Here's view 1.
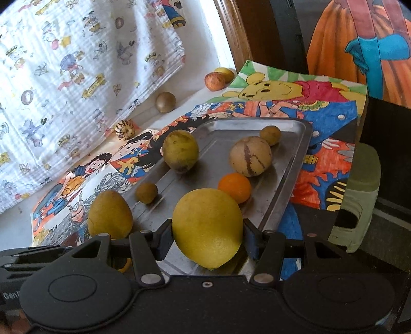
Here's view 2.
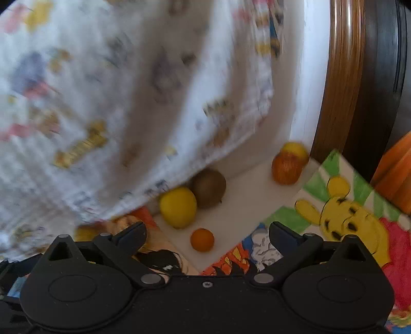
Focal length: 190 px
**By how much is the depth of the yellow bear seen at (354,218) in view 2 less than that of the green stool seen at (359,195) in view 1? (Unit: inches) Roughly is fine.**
7 inches

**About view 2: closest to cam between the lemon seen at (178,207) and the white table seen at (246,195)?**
the lemon

